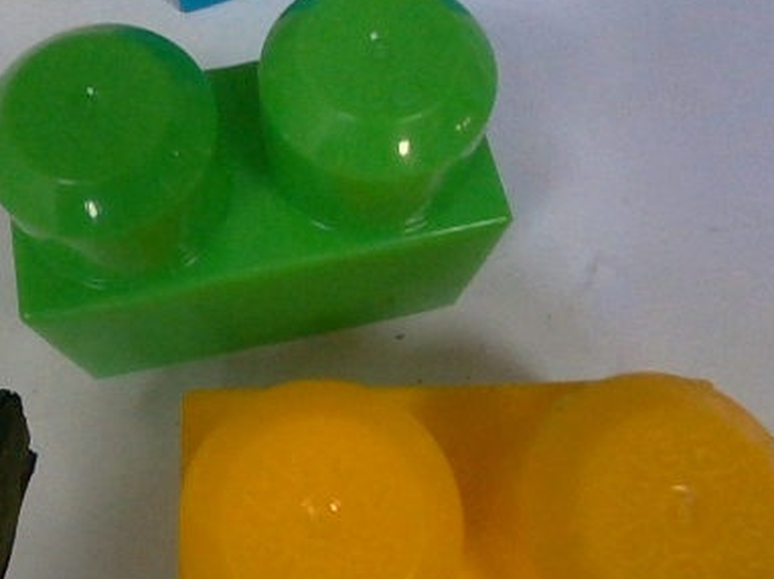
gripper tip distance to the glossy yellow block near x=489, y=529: 24 mm
